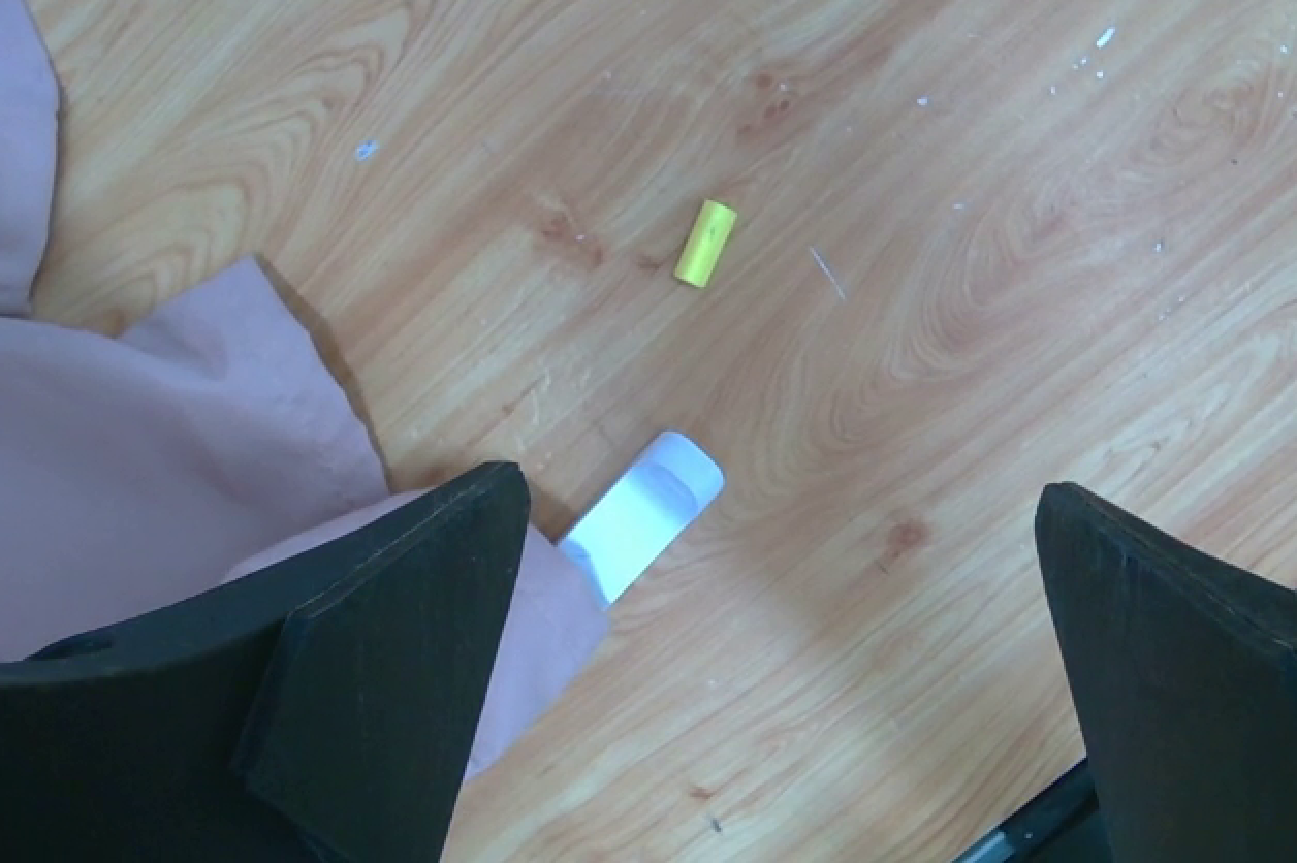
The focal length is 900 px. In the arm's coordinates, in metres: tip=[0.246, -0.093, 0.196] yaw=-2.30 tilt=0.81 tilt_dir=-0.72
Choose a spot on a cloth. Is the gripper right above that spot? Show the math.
Cloth: at (141, 459)
Going straight down, the gripper lands at: (785, 396)
Gap right in the picture ≈ -0.227 m
Gap up in the picture ≈ -0.026 m
Picture right, in the arm's axes = (cos(yaw), sin(yaw)) = (cos(-2.30), sin(-2.30)) = (-0.666, -0.746)
Picture up, in the arm's axes = (-sin(yaw), cos(yaw)) = (0.746, -0.666)
Move = gap right × picture right + gap up × picture up = -0.227 × (-0.666, -0.746) + (-0.026) × (0.746, -0.666) = (0.132, 0.187) m
Target = tip + move = (0.246, -0.093) + (0.132, 0.187) = (0.378, 0.094) m
Distance to move = √(0.132² + 0.187²) = 0.229 m
Lined up (within 0.02 m)? 0.229 ≥ 0.02, so no
